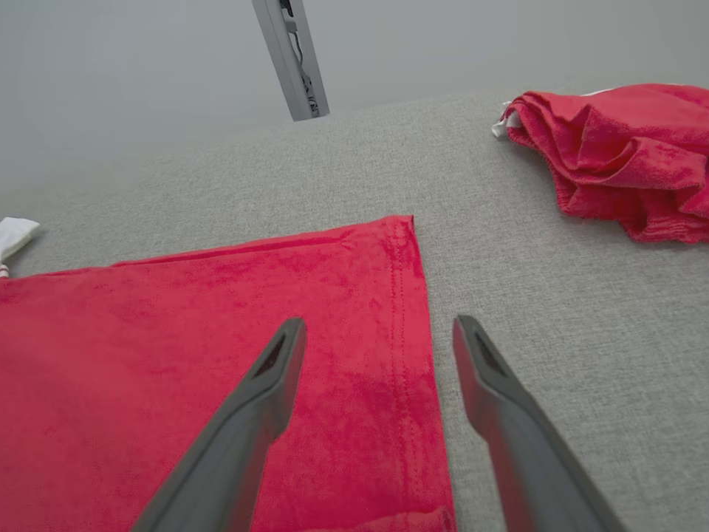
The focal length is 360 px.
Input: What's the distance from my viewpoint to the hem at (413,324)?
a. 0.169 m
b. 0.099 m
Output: a
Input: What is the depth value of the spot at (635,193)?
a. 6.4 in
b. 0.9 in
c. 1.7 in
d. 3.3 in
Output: a
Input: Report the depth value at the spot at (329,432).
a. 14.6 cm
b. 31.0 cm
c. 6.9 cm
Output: a
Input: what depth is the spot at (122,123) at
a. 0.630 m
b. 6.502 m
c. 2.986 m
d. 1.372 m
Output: a
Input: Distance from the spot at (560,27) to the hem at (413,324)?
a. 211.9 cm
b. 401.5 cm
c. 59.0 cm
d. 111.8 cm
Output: c
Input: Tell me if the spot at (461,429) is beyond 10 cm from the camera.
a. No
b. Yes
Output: b
